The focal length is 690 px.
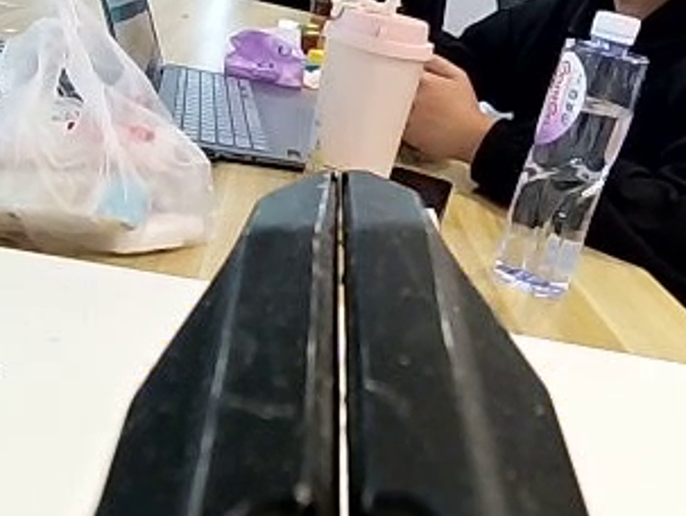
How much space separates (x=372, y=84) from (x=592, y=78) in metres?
0.172

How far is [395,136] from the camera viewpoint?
605 millimetres

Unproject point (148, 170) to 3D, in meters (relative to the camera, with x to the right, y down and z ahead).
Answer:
(-0.149, -0.067, 0.517)

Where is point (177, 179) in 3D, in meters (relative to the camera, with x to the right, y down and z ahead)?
(-0.130, -0.062, 0.534)

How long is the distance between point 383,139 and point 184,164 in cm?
17.4

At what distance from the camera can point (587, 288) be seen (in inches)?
25.02

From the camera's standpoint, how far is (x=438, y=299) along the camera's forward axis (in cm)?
6.8

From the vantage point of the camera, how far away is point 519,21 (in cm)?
97.2

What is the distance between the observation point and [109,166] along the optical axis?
477 mm

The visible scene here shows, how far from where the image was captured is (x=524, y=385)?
6.5cm

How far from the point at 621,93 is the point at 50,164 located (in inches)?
16.33

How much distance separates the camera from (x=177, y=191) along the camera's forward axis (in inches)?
20.82

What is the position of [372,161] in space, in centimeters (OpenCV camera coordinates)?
(2.6, -8.6, 60.4)

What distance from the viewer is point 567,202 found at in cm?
54.0

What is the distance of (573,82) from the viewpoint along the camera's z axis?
1.676 feet
